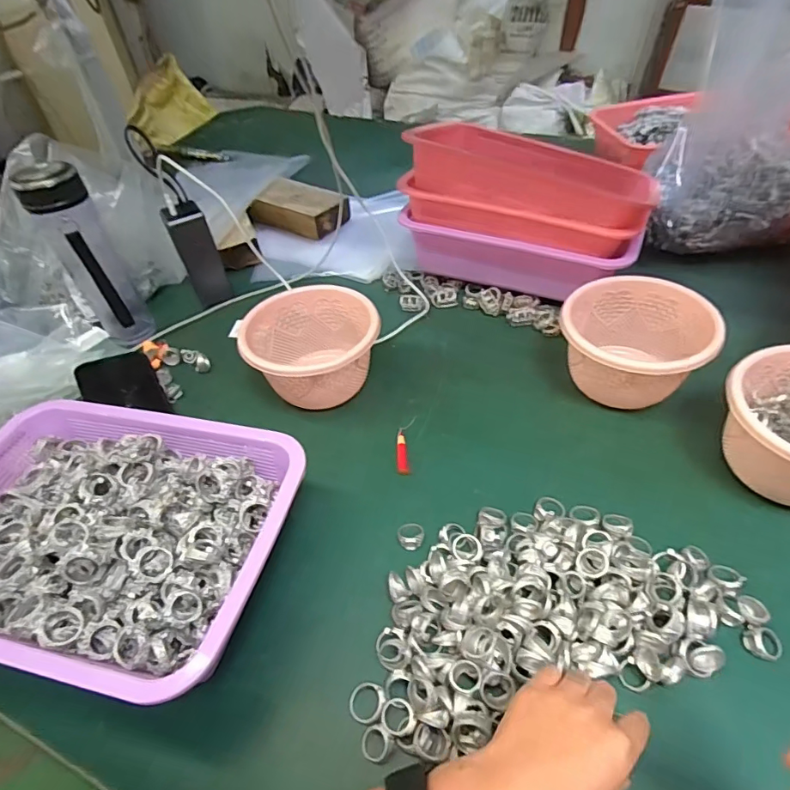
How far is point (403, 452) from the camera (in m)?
0.503
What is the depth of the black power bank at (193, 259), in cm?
67.7
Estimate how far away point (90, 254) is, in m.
0.568
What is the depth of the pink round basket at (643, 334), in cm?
51.7
